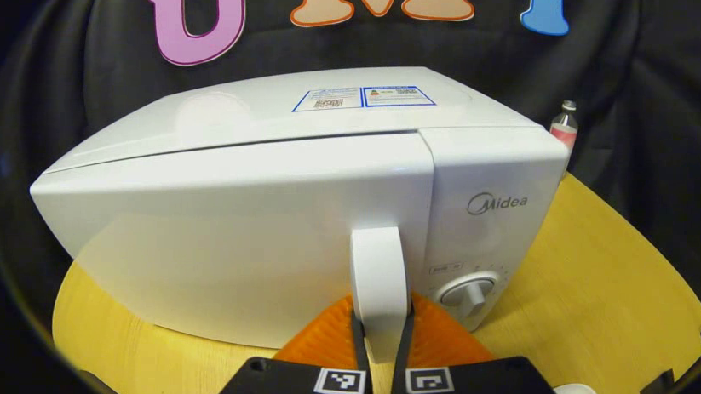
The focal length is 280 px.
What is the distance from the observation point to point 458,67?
430mm

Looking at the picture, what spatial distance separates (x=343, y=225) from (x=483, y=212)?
6.1 centimetres

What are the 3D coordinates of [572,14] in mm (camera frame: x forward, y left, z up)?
(288, -445, 425)

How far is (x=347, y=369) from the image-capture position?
7.4 centimetres

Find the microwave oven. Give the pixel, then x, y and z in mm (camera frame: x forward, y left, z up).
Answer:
(319,208), at (104, 12, -5)

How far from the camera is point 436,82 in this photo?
7.55 inches

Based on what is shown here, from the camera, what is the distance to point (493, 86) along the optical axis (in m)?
0.446

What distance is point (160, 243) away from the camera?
0.405ft

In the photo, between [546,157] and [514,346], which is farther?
[514,346]

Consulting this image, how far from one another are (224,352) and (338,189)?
0.276 meters

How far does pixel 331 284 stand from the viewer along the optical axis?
0.452 feet

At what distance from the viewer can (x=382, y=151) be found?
98 mm

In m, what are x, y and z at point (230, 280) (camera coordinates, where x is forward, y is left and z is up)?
(0.139, 0.070, -0.054)

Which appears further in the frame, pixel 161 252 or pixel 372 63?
pixel 372 63

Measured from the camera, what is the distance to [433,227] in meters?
0.114

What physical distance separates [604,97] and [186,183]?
2.529 ft

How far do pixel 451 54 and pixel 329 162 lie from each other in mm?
467

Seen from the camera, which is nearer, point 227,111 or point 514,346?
point 227,111
